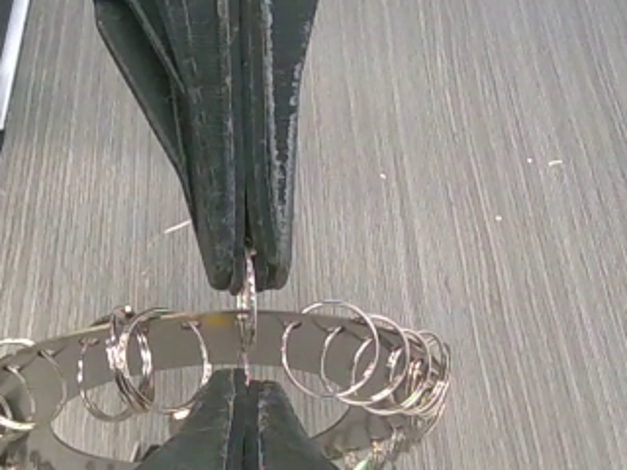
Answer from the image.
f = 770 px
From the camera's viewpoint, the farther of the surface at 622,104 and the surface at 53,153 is the surface at 622,104.
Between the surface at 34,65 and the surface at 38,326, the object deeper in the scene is the surface at 34,65.
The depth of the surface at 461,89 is 51.7cm.
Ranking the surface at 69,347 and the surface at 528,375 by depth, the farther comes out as the surface at 528,375.
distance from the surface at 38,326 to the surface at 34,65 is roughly 17.0cm
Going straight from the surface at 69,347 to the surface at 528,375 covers 29.4cm.
